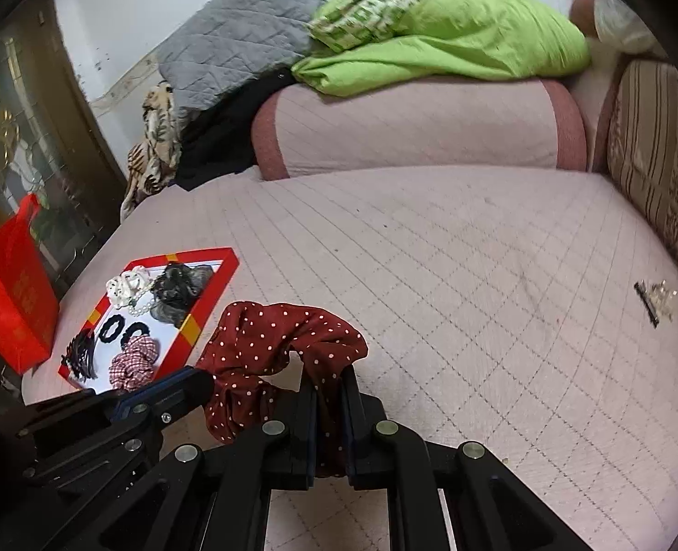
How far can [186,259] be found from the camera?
40.6 centimetres

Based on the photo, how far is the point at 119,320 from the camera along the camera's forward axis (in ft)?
1.102

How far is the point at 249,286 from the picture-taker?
349 millimetres

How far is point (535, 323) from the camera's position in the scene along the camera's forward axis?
0.723ft

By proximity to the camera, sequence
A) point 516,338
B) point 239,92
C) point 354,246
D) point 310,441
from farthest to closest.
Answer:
1. point 239,92
2. point 354,246
3. point 516,338
4. point 310,441

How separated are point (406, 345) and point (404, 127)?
17.83 inches

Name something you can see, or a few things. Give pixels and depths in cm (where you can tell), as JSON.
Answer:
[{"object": "red bag", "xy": [11, 294]}, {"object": "scrunchie", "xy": [273, 344], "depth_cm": 12.0}]

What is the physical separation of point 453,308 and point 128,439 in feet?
0.890

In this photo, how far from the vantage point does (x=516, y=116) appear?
41.8 centimetres

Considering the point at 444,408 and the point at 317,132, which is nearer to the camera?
the point at 444,408

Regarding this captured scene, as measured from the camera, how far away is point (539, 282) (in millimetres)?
251

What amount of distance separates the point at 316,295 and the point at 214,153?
1.998ft

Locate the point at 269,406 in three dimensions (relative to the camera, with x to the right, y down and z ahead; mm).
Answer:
(-29, 55, 107)

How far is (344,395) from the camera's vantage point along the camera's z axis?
0.310 feet

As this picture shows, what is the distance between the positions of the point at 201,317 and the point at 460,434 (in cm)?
29.5

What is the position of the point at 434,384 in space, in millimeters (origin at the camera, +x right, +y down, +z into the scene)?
(79, 87, 208)

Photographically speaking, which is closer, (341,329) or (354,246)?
(341,329)

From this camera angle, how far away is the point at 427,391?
0.671 ft
